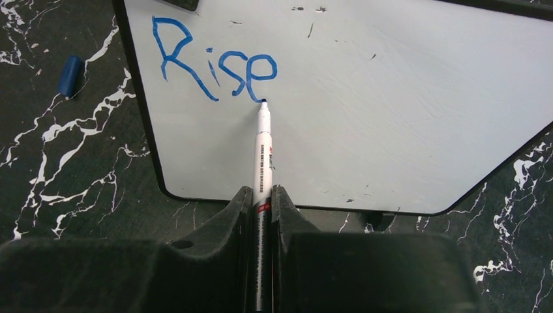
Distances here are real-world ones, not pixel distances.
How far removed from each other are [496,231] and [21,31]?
584mm

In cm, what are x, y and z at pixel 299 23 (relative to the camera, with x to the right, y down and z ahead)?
(1.2, -7.3, 15.1)

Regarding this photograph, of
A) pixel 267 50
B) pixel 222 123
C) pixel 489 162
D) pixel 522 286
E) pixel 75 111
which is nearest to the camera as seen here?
pixel 267 50

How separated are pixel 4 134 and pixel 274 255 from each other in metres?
0.32

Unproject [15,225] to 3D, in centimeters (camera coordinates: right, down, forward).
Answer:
(-24.9, 6.3, 26.6)

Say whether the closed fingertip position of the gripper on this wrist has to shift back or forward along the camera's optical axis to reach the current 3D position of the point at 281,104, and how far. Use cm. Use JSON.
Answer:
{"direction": "forward", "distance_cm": 4.3}

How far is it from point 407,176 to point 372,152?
53 mm

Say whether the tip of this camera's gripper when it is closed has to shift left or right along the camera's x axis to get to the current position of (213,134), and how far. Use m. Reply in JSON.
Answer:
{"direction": "left", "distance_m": 0.040}

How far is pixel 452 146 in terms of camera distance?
22.8 cm

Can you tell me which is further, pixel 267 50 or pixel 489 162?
pixel 489 162

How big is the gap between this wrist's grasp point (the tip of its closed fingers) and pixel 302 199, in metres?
0.14

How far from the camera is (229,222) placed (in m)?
0.10

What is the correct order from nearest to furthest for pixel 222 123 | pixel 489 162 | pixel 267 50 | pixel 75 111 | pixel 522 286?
1. pixel 267 50
2. pixel 222 123
3. pixel 489 162
4. pixel 75 111
5. pixel 522 286

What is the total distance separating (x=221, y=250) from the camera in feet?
0.23

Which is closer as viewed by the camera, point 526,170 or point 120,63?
point 120,63

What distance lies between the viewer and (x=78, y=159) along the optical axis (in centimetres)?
28.1

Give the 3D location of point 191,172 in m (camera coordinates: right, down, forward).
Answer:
(-0.073, 0.011, 0.243)

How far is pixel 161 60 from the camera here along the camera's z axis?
16.4 cm

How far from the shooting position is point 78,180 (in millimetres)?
279

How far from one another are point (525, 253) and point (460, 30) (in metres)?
0.35

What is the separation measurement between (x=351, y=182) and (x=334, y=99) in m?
0.10

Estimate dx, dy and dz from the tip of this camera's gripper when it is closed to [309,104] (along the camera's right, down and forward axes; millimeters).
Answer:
(30, -55, 44)

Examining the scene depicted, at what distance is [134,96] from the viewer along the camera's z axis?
29.6 cm

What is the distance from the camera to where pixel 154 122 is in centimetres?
20.0

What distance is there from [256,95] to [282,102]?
0.02m

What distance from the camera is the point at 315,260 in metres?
0.03

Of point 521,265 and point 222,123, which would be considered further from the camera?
point 521,265
